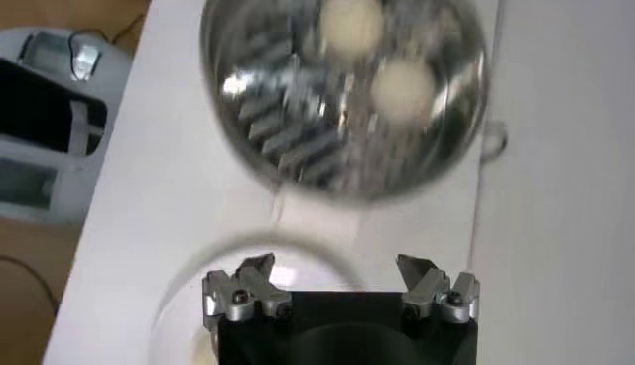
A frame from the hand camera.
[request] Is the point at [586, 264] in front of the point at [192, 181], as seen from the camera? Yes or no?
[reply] No.
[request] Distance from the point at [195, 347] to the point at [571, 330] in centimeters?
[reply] 62.3cm.
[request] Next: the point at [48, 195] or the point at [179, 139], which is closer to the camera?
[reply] The point at [179, 139].
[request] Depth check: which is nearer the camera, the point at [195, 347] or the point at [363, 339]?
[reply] The point at [363, 339].
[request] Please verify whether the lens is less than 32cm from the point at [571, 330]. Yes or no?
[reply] No.
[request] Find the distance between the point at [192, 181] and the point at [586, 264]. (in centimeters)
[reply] 69.4cm.
